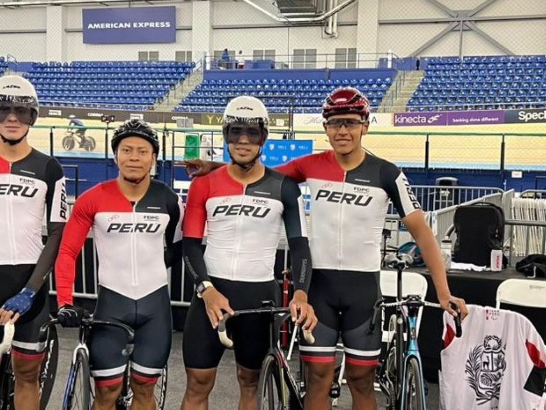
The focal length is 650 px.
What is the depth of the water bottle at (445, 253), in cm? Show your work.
Edge pixels: (447, 240), (446, 269)
True size ≈ 21.1 cm
Size in the image = √((447 − 446)² + (269 − 240)²) = 29 px
Distance from the camera = focal length × true size / size in the image = 650 × 21.1 / 29 = 472.9 cm
